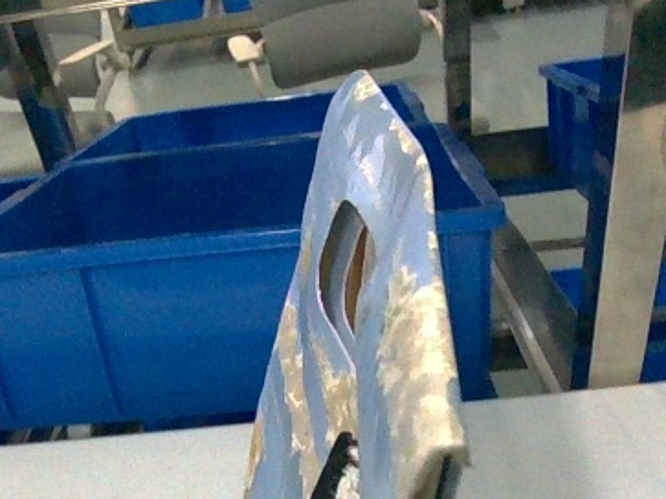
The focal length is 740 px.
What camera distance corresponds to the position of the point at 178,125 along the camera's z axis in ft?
3.742

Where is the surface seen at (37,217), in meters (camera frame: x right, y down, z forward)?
(-0.315, -0.034, 0.777)

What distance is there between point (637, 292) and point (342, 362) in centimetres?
41.8

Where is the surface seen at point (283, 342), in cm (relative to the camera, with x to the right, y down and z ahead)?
(-1.2, 2.2, 17.2)

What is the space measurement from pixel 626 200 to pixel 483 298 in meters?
0.161

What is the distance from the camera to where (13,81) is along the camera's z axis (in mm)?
1060

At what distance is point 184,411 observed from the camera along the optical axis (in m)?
0.621

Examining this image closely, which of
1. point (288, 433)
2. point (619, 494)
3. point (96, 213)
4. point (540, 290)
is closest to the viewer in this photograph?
point (288, 433)

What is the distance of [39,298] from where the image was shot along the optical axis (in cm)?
58.8

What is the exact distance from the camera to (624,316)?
0.497 m

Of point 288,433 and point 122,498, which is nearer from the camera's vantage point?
point 288,433

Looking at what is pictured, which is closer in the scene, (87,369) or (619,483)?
(619,483)

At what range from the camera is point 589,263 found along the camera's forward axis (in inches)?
19.70

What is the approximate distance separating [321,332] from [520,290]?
2.227ft

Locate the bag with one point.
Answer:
[362,314]

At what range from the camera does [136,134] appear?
3.740 feet

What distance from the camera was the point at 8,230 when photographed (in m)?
0.710

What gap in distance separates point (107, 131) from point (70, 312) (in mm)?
542
